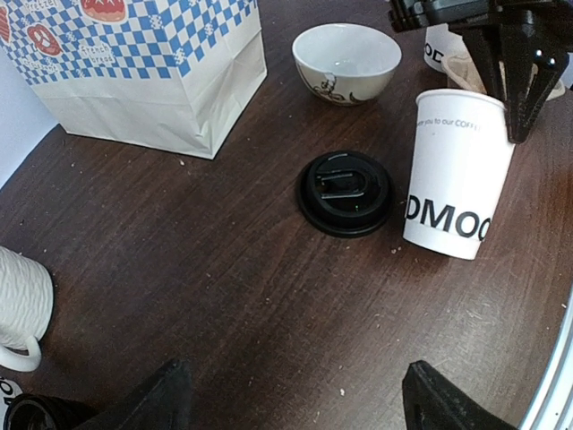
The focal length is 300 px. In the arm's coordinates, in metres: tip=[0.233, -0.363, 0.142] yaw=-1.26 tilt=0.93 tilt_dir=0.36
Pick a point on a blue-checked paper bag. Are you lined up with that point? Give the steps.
Blue-checked paper bag: at (156, 73)
Where the gripper would land if it went straight down: (308, 377)
Gap right in the picture ~ -0.117 m
Gap up in the picture ~ 0.210 m
Picture right, in the arm's axes = (cos(yaw), sin(yaw)) = (cos(-1.26), sin(-1.26)) = (0.306, -0.952)
Picture up, in the arm's axes = (-sin(yaw), cos(yaw)) = (0.952, 0.306)
Move = gap right * picture right + gap up * picture up = -0.117 * (0.306, -0.952) + 0.210 * (0.952, 0.306) = (0.164, 0.176) m
New position = tip + move = (0.233, -0.363) + (0.164, 0.176) = (0.397, -0.187) m
Distance to move = sqrt(0.164**2 + 0.176**2) = 0.241 m
Lined up (within 0.02 m)? 0.241 >= 0.02, so no
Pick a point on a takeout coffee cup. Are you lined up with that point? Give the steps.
Takeout coffee cup: at (462, 148)
Where the gripper would land if it went straight down: (308, 377)
Gap right in the picture ~ 0.106 m
Gap up in the picture ~ 0.128 m
Picture right, in the arm's axes = (cos(yaw), sin(yaw)) = (cos(-1.26), sin(-1.26)) = (0.306, -0.952)
Picture up, in the arm's axes = (-sin(yaw), cos(yaw)) = (0.952, 0.306)
Move = gap right * picture right + gap up * picture up = 0.106 * (0.306, -0.952) + 0.128 * (0.952, 0.306) = (0.154, -0.062) m
New position = tip + move = (0.233, -0.363) + (0.154, -0.062) = (0.387, -0.425) m
Distance to move = sqrt(0.154**2 + (-0.062)**2) = 0.166 m
Lined up (within 0.02 m)? 0.166 >= 0.02, so no
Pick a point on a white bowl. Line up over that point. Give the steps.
White bowl: at (346, 62)
Where the gripper would land if it went straight down: (308, 377)
Gap right in the picture ~ 0.055 m
Gap up in the picture ~ 0.330 m
Picture right, in the arm's axes = (cos(yaw), sin(yaw)) = (cos(-1.26), sin(-1.26)) = (0.306, -0.952)
Picture up, in the arm's axes = (-sin(yaw), cos(yaw)) = (0.952, 0.306)
Move = gap right * picture right + gap up * picture up = 0.055 * (0.306, -0.952) + 0.330 * (0.952, 0.306) = (0.331, 0.049) m
New position = tip + move = (0.233, -0.363) + (0.331, 0.049) = (0.564, -0.314) m
Distance to move = sqrt(0.331**2 + 0.049**2) = 0.335 m
Already lined up (within 0.02 m)? 0.335 >= 0.02, so no
